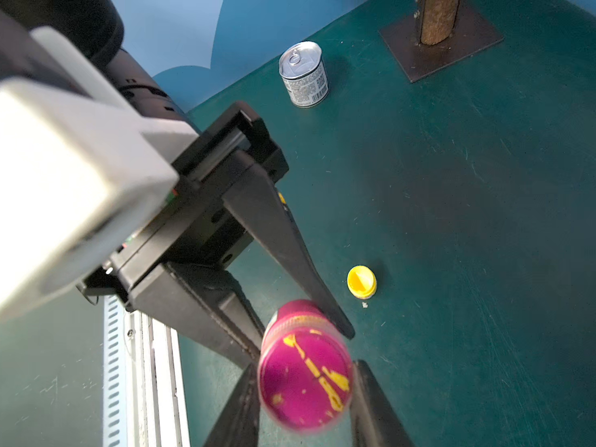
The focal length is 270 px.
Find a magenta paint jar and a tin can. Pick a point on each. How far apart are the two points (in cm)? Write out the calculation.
Magenta paint jar: pixel (306, 366), depth ≈ 8.8 cm
Tin can: pixel (303, 73), depth ≈ 43.9 cm
Difference across the image ≈ 27.3 cm
Depth difference = 43.9 - 8.8 = 35.1 cm
Straight-line distance = sqrt(difference across the image^2 + depth difference^2) = sqrt(27.3^2 + 35.1^2) = 44.5 cm
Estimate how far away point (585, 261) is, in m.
0.283
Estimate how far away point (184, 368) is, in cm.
38.0
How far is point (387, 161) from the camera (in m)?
0.398
